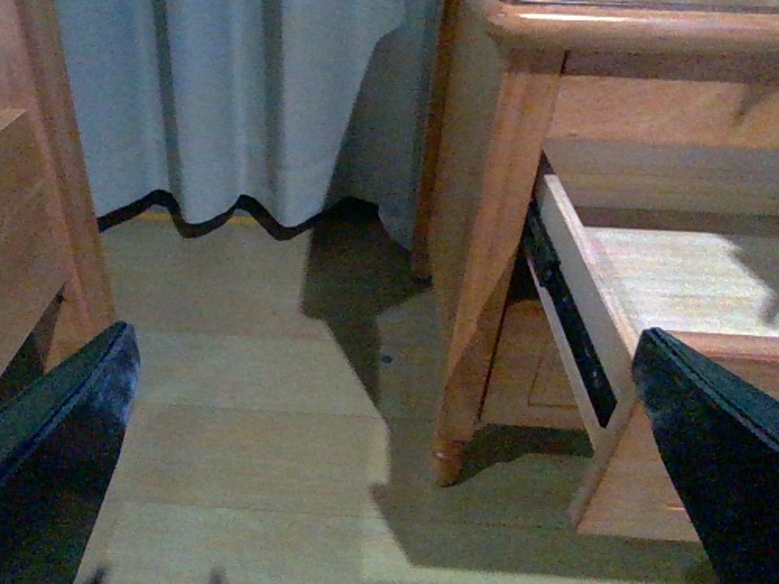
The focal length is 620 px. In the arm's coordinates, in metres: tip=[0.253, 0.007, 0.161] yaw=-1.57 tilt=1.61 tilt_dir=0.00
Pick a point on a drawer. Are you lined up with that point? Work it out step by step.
Drawer: at (731, 284)
Going straight down, the gripper lands: below the picture
Gap right in the picture ~ 0.272 m
Gap up in the picture ~ 0.268 m
Picture right, in the arm's axes = (cos(yaw), sin(yaw)) = (cos(-1.57), sin(-1.57)) = (0.001, -1.000)
Picture up, in the arm's axes = (-sin(yaw), cos(yaw)) = (1.000, 0.001)
Move = gap right * picture right + gap up * picture up = 0.272 * (0.001, -1.000) + 0.268 * (1.000, 0.001) = (0.268, -0.272) m
Goal = tip + move = (0.253, 0.007) + (0.268, -0.272) = (0.521, -0.265) m
Distance to move = sqrt(0.268**2 + (-0.272)**2) = 0.382 m
Lined up (within 0.02 m)? 0.382 >= 0.02, so no
